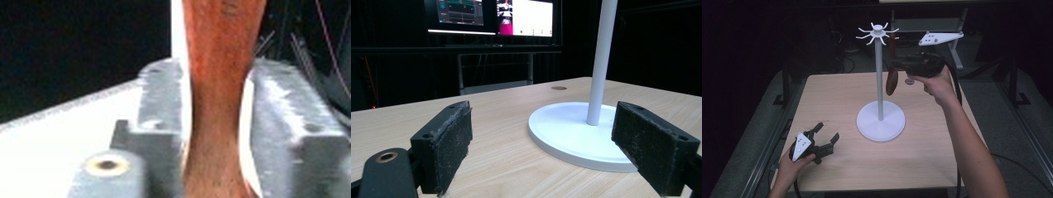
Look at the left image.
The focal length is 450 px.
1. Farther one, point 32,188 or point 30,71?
Point 30,71
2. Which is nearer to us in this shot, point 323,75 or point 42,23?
Point 42,23
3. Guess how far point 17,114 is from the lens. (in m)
1.25 meters
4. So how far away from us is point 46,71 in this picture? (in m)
1.23 meters
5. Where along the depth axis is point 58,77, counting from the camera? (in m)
1.26 meters
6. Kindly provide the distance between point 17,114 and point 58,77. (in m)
0.15 meters
